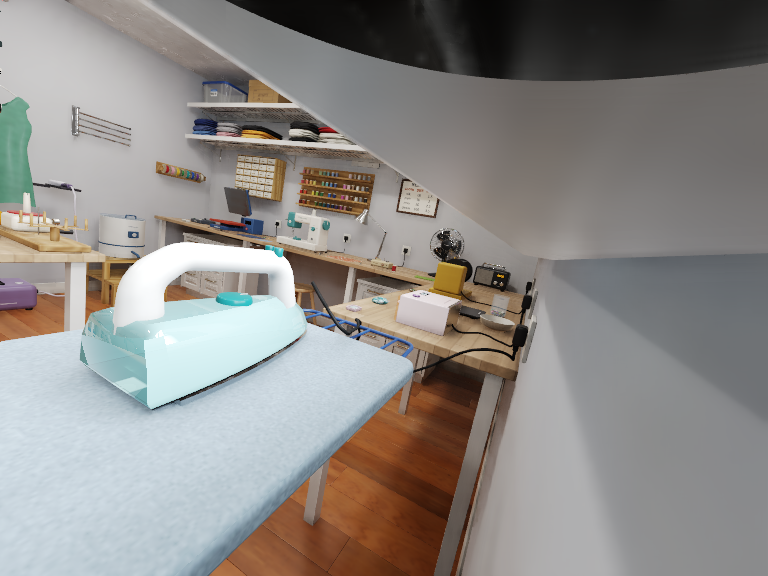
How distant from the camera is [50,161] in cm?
261.3

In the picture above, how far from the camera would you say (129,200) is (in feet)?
10.40

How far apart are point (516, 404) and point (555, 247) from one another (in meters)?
0.48

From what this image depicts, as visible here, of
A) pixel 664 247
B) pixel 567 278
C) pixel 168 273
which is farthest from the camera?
pixel 567 278

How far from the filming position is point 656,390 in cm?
7.9

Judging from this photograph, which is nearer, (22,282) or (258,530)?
(258,530)

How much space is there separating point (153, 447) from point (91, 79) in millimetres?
3914

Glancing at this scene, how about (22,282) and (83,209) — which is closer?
(22,282)

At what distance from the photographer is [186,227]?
3745 mm

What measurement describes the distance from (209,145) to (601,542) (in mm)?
4603

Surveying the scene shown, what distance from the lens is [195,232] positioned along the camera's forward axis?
12.654 feet

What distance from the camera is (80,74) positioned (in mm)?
2648

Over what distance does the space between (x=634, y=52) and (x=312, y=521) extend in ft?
4.67

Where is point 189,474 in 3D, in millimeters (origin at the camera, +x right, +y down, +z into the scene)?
(-138, 133, 224)

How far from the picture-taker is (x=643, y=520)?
69mm

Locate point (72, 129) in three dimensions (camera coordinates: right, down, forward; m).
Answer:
(-2.652, -1.350, 2.678)

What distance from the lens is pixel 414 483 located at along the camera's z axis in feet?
4.66

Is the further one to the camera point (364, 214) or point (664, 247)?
point (364, 214)

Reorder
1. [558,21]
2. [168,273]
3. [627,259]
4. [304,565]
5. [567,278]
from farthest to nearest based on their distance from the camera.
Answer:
[304,565] → [567,278] → [168,273] → [627,259] → [558,21]

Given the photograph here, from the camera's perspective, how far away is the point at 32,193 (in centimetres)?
233.1

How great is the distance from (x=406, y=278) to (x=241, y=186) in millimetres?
2371

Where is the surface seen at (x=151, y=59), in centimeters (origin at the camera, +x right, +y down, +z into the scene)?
(-225.9, -222.0, 305.6)

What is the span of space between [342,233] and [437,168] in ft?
10.38
